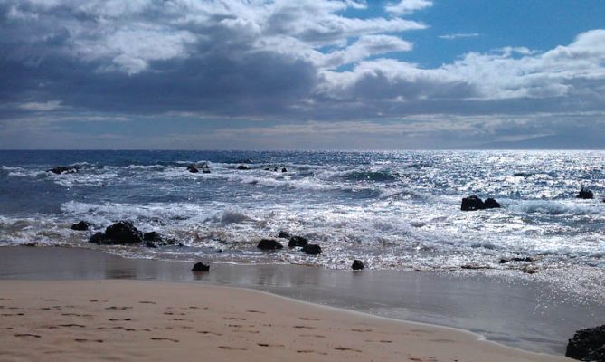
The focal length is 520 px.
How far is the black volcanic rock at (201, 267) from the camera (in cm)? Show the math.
Endpoints: (191, 267), (209, 267)
Actual size ≈ 36.3 cm
Size in the image = 209 − 191 = 18 px
Distance from the camera = focal length × actual size ÷ size in the image = 520 × 36.3 ÷ 18 = 1048.7 cm
